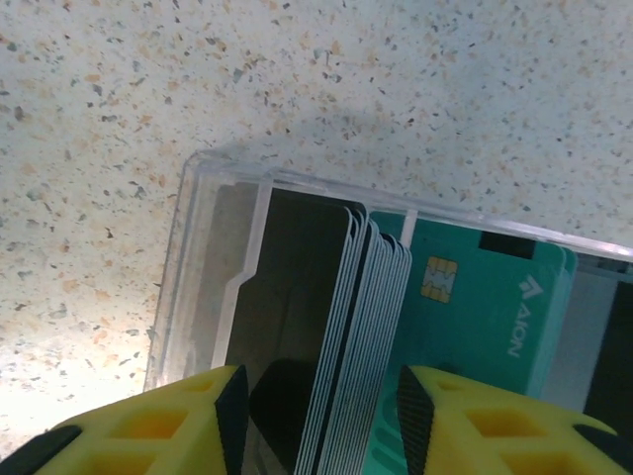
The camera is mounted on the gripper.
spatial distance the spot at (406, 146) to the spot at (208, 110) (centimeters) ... 7.0
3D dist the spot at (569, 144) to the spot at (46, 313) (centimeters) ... 20.4
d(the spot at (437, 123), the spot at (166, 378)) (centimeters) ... 13.1
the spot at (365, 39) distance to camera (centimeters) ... 13.1
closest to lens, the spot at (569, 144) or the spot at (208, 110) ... spot at (208, 110)
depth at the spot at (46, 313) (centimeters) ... 11.4
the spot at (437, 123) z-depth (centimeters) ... 14.4
